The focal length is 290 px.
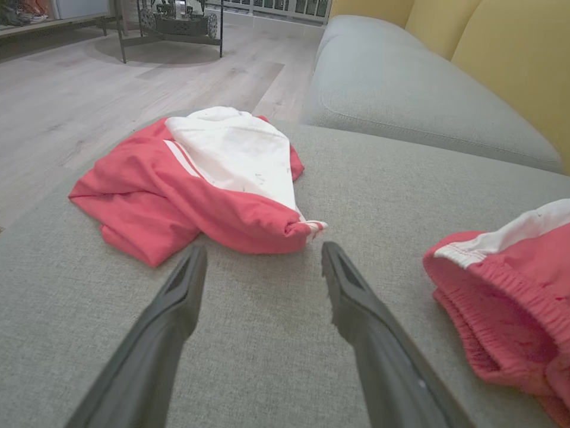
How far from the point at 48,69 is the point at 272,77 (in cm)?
132.0

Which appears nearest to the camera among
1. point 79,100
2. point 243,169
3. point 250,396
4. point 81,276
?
point 250,396

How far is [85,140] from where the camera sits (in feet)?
3.34

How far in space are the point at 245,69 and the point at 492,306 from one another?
7.132ft

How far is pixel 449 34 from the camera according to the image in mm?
1503

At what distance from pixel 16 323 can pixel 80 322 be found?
0.04 m

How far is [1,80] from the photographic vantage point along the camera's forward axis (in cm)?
133.0

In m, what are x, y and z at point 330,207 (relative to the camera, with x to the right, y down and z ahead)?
(0.042, -0.006, 0.273)

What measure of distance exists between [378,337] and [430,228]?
9.08 inches

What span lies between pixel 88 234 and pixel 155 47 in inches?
96.98

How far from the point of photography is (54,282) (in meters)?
0.18

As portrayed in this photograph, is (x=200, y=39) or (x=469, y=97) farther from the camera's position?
(x=200, y=39)

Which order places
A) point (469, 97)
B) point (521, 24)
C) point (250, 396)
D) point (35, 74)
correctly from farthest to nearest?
point (35, 74), point (521, 24), point (469, 97), point (250, 396)

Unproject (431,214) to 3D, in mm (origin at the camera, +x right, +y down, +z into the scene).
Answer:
(139, 1, 286)

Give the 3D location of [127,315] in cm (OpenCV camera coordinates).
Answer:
(-9.9, 6.4, 17.3)

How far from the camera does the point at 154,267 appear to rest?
7.81 inches

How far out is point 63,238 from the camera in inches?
8.42

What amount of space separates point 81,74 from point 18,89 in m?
0.34

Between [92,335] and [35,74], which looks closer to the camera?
[92,335]

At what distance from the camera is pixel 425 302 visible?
208 millimetres

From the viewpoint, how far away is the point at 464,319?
180 millimetres

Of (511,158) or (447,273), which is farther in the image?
(511,158)

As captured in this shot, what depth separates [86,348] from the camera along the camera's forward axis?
15.6 centimetres
